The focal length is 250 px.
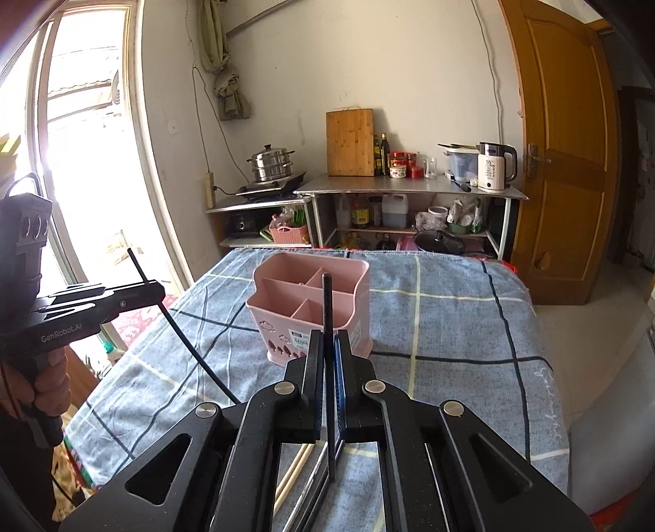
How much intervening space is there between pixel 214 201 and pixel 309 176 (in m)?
0.66

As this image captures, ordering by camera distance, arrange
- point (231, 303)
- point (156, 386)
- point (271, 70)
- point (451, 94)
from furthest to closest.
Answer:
point (271, 70), point (451, 94), point (231, 303), point (156, 386)

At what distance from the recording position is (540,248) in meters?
1.04

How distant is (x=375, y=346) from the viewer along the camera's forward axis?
36.2 centimetres

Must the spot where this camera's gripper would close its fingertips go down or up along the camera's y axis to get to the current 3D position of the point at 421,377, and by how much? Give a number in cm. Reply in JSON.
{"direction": "down", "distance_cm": 10.1}

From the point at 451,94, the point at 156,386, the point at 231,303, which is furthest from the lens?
the point at 451,94

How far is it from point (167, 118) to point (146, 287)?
146.2cm

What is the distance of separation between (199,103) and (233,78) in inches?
12.94

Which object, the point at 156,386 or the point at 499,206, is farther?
the point at 499,206

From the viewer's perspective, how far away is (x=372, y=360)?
34.0cm

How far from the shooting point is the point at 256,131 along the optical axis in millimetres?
1553

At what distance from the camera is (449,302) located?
0.42 m

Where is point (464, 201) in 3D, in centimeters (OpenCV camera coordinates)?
(74.2, -39.4, 116.9)

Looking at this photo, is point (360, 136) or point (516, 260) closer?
point (516, 260)

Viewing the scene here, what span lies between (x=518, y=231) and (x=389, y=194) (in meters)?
0.79

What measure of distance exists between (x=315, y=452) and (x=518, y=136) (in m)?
1.79

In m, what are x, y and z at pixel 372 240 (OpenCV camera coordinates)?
(0.315, -0.228, 1.665)

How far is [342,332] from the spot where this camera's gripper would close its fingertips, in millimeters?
20

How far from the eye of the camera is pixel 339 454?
0.747ft

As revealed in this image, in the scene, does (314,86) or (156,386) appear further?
(314,86)

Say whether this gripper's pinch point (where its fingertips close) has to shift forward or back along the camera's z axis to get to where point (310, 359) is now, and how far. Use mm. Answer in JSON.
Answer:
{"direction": "back", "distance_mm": 36}

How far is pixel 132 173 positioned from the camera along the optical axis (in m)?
1.07

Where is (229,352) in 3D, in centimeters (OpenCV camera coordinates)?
(-16.0, 12.9, 38.3)

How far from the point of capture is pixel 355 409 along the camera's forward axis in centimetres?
7.1

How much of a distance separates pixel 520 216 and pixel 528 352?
3.657ft

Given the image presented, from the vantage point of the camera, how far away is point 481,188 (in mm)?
972

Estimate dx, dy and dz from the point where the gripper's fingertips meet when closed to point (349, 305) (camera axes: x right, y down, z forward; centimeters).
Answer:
(2.6, -0.1, 15.9)
